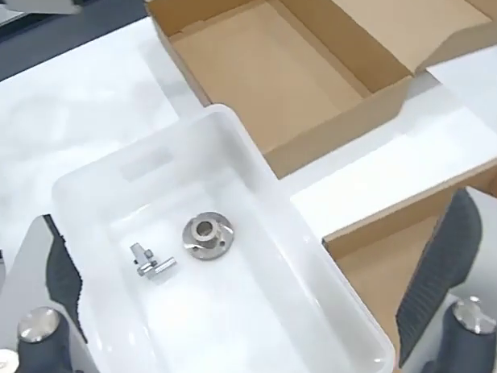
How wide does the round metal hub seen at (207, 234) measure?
2.1 in
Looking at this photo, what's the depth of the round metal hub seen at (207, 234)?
17.0 in
